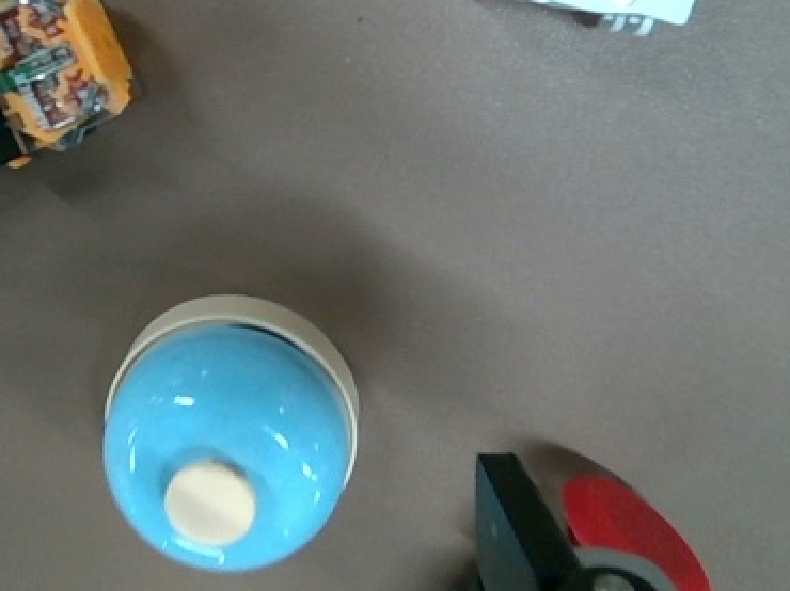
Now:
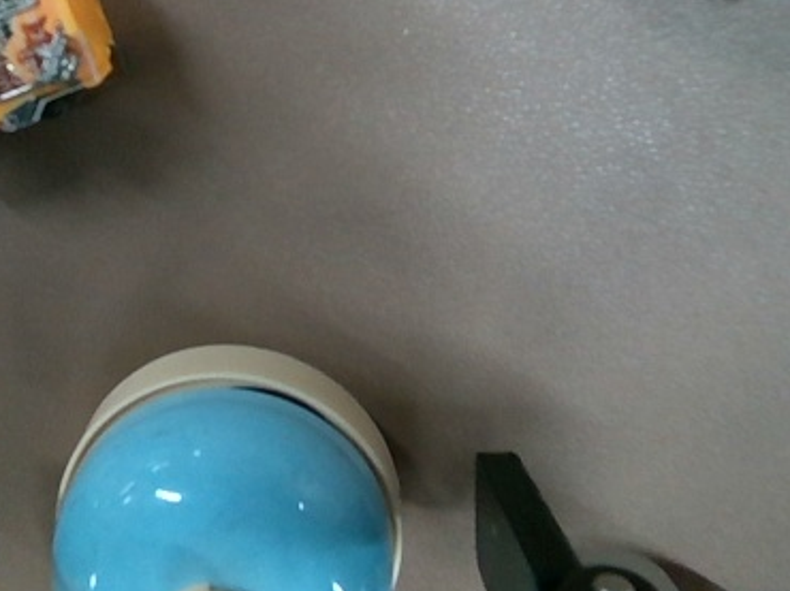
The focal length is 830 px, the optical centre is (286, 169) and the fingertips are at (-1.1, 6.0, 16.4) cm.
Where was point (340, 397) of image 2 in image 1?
[308, 330]
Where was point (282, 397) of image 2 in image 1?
[265, 332]
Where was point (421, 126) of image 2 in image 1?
[363, 129]
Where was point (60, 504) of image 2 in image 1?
[109, 407]
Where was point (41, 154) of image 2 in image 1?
[82, 158]
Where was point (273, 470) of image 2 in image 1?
[256, 383]
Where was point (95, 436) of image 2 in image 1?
[133, 359]
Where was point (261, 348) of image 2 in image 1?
[250, 297]
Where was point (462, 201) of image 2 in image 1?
[395, 181]
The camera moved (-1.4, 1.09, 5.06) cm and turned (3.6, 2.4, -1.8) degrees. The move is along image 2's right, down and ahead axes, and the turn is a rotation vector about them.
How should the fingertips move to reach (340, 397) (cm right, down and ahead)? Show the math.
Same point in image 1: (308, 330)
Lens distortion: small
With the camera's turn undone = (308, 330) rotated by (-3.6, -2.4, 1.8) degrees = (267, 385)
Parallax in x = 267 − 340 = -73 px
Pixels from centre = 267 − 286 = -19 px
Depth = (focal length × move right − pixels from centre × move ahead) / parallax = (830 × (-1.4) − (-19) × 5.06) / (-73) = (-1162 − (-96.14)) / (-73) = -1065.86 / (-73) = 14.6 cm
Right of the camera = (x − centre x) × depth / focal length = (340 − 286) × 14.6 / 830 = 0.9 cm
Down from the camera = (y − centre y) × depth / focal length = (397 − 169) × 14.6 / 830 = 4.0 cm
Offset = (right, down, depth) − fingertips = (0.9, 4.0, 14.6) − (-1.1, 6.0, 16.4) = (2.0, -2.0, -1.8) cm
Would closing now pinch that exact spot? no
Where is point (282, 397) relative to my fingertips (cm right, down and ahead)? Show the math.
Same point in image 1: (265, 332)
Lens distortion: small
With the camera's turn undone = (265, 332) rotated by (-3.6, -2.4, 1.8) degrees = (224, 386)
Parallax in x = 224 − 282 = -58 px
Pixels from centre = 224 − 286 = -62 px
Depth = (focal length × move right − pixels from centre × move ahead) / parallax = (830 × (-1.4) − (-62) × 5.06) / (-58) = (-1162 − (-313.72)) / (-58) = -848.28 / (-58) = 14.6 cm
Right of the camera = (x − centre x) × depth / focal length = (282 − 286) × 14.6 / 830 = -0.1 cm
Down from the camera = (y − centre y) × depth / focal length = (397 − 169) × 14.6 / 830 = 4.0 cm
Offset = (right, down, depth) − fingertips = (-0.1, 4.0, 14.6) − (-1.1, 6.0, 16.4) = (1.0, -2.0, -1.8) cm
Would closing now pinch that exact spot? no
